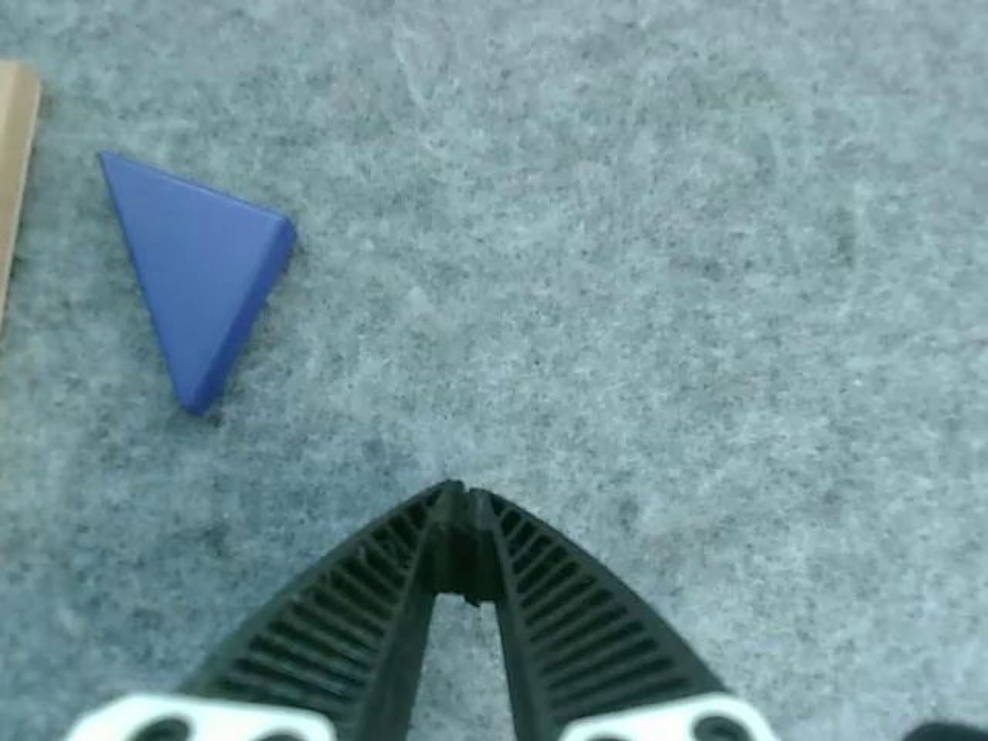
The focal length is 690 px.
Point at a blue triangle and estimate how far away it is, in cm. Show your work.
Position in the image: (207, 250)
Endpoints: (140, 286), (294, 236)
Size in the image = sqrt((294 - 140)^2 + (286 - 236)^2) = 162 px
Real size: about 3.3 cm
Distance from the camera = focal length * real size / size in the image = 690 * 3.3 / 162 = 14.1 cm
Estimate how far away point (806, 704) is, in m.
0.13
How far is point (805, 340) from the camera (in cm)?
15.0
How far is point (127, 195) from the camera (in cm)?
15.3
